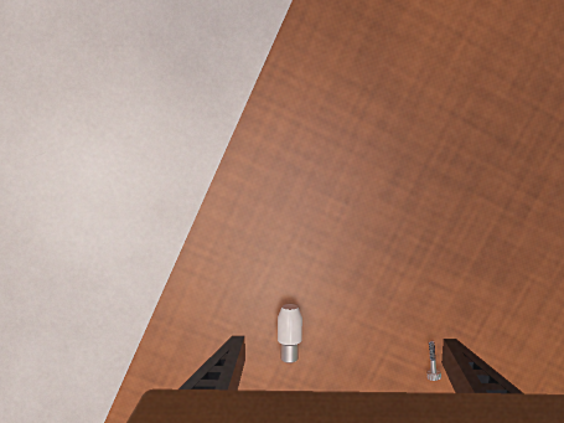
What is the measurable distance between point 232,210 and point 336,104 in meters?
0.086

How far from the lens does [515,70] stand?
0.305 metres

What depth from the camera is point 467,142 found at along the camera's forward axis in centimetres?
31.1

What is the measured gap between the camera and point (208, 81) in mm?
296

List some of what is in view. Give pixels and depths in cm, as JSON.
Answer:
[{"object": "plug", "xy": [289, 333], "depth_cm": 31.0}, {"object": "bolt", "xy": [433, 370], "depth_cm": 33.1}]

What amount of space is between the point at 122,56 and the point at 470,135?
20.4 cm

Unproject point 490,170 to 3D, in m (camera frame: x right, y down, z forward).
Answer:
(0.129, -0.025, 0.315)

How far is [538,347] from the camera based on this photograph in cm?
34.0

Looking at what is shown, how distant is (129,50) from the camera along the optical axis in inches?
11.45

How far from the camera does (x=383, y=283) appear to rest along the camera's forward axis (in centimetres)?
32.4

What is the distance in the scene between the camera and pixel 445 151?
0.311 metres

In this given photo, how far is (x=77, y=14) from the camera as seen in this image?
28.6cm

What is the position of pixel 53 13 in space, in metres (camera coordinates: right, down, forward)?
(-0.118, -0.103, 0.285)

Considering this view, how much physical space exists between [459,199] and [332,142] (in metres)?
0.087

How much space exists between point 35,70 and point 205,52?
9.0cm
